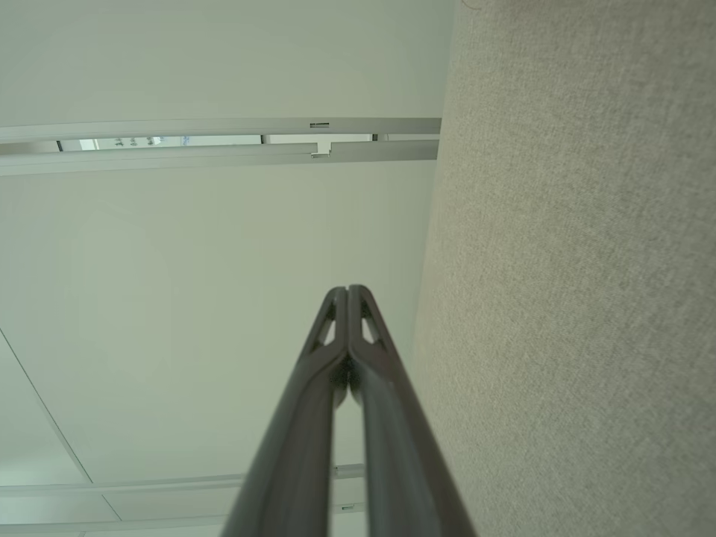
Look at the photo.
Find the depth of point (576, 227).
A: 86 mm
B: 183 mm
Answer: B
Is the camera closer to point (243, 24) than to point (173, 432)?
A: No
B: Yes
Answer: B
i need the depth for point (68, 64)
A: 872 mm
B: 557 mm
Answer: B
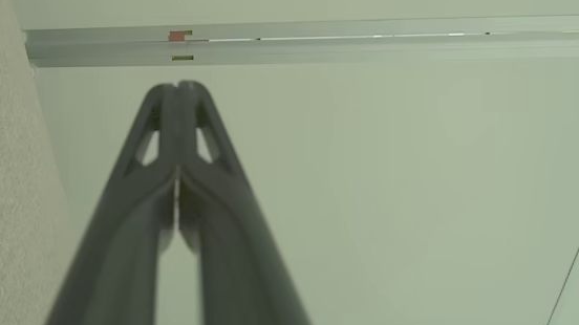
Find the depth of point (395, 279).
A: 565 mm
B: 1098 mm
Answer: B
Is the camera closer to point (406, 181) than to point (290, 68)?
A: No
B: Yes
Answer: A
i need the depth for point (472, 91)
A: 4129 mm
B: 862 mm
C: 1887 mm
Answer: B
